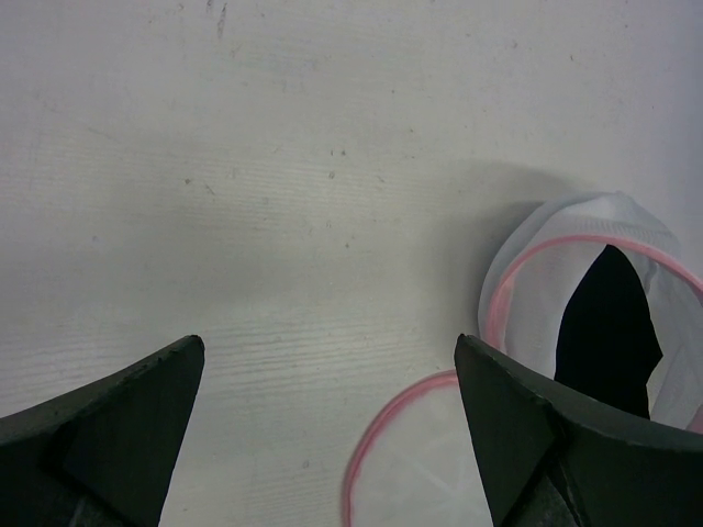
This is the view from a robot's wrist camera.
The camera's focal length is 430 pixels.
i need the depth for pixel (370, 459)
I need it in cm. 29 centimetres.
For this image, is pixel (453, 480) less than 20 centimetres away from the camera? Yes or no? No.
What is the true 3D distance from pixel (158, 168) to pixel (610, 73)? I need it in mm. 362 millimetres.
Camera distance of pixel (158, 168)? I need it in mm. 228 millimetres.
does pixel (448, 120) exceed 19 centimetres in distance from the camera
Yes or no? Yes.
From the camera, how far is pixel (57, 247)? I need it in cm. 21 centimetres.
